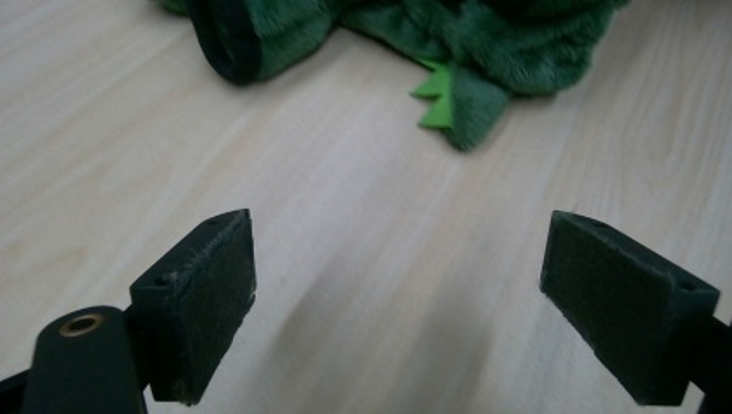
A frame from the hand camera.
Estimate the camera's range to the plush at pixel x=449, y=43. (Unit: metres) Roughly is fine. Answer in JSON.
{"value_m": 0.16}
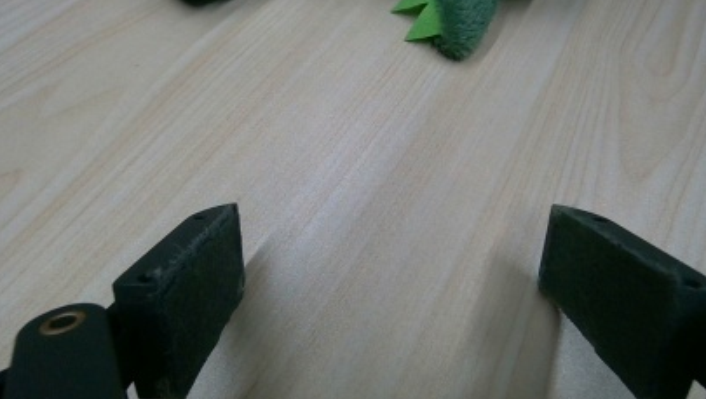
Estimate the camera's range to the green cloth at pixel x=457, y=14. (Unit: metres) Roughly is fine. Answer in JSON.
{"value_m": 0.14}
